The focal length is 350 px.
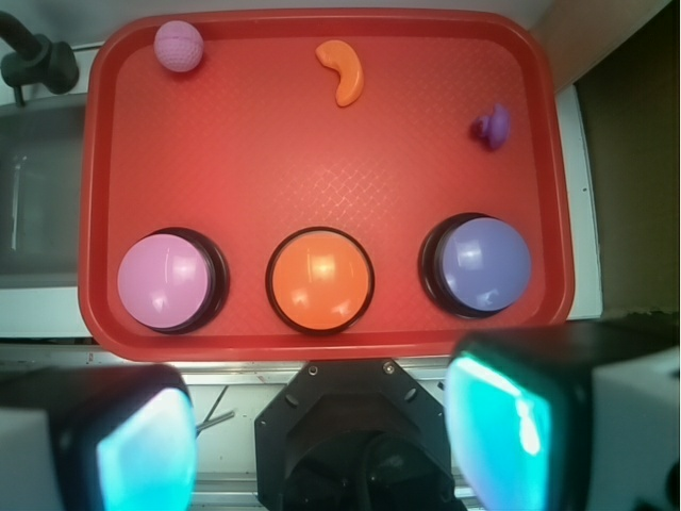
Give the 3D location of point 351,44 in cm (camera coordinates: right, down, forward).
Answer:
(2.6, -19.9, 31.5)

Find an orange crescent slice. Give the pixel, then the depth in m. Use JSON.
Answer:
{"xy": [343, 71], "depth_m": 0.305}

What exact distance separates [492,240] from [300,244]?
0.145m

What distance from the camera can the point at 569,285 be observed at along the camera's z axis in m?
0.288

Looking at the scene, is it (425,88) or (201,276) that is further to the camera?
(425,88)

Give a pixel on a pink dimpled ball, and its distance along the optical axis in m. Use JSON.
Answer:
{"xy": [179, 45], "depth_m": 0.287}

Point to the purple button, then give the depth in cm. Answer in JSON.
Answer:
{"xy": [484, 263], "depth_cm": 26.2}

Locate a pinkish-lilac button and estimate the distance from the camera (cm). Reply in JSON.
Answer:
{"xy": [165, 281], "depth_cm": 25.5}

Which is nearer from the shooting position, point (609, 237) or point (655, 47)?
point (655, 47)

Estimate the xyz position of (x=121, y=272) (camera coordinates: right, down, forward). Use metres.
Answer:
(-0.152, 0.009, 0.259)

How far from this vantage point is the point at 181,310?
0.849 feet

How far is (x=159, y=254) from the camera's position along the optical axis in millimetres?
257

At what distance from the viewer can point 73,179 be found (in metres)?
0.306

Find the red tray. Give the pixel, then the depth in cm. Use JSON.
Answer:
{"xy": [267, 160], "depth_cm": 30.4}

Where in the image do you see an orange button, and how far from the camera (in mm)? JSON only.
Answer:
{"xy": [320, 279], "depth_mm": 259}

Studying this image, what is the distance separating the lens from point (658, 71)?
0.232m

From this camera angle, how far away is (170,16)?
30.5 centimetres

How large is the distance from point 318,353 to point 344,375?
0.085 feet

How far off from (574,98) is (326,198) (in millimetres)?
263

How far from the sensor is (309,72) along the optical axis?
31.1 cm

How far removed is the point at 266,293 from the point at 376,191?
0.418 ft

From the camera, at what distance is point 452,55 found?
1.037ft
